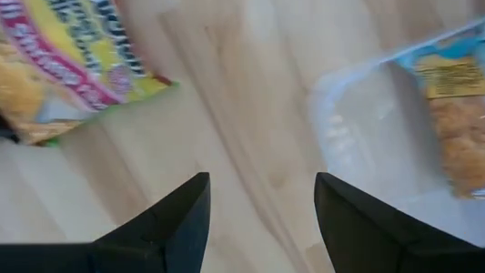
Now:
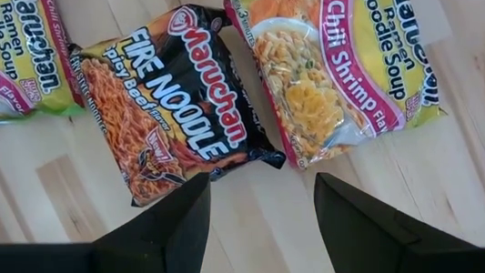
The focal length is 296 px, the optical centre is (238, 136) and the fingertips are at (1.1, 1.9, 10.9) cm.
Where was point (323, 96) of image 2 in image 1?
[16, 71]
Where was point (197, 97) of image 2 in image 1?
out of view
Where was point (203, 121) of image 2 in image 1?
out of view
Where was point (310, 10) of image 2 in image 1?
out of view
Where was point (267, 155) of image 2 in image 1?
out of view
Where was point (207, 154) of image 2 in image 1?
out of view
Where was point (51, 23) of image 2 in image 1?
out of view
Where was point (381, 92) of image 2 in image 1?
[79, 66]
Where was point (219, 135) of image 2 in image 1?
out of view
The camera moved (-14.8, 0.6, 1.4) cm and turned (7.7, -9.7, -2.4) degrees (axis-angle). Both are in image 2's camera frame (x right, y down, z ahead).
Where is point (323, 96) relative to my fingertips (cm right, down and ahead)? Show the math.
Same point in image 1: (16, 71)
Lens distortion: small
With the camera's turn undone = (16, 71) rotated by (-7.7, 9.7, 2.4) degrees = (91, 109)
Shift in x = 91 − 323 = -232 px
Pixels from centre = 91 − 238 = -147 px
Depth = (focal length × move right − pixels from centre × move ahead) / shift = (296 × (-14.8) − (-147) × 1.4) / (-232) = (-4380.8 − (-205.8)) / (-232) = -4175 / (-232) = 18.0 cm
Right of the camera = (x − centre x) × depth / focal length = (323 − 238) × 18.0 / 296 = 5.2 cm
Down from the camera = (y − centre y) × depth / focal length = (96 − 136) × 18.0 / 296 = -2.4 cm
From the fingertips = (right, down, depth) − fingertips = (5.2, -2.4, 18.0) − (1.1, 1.9, 10.9) = (4.1, -4.3, 7.1) cm
Between the fingers? no
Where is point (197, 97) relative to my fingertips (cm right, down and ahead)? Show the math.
Same point in image 1: out of view, so can't triangulate
Estimated depth ≈ 18.6 cm
Right of the camera = (x − centre x) × depth / focal length = (197 − 238) × 18.6 / 296 = -2.6 cm
Down from the camera = (y − centre y) × depth / focal length = (97 − 136) × 18.6 / 296 = -2.5 cm
From the fingertips = (right, down, depth) − fingertips = (-2.6, -2.5, 18.6) − (1.1, 1.9, 10.9) = (-3.7, -4.4, 7.7) cm
Between the fingers? no
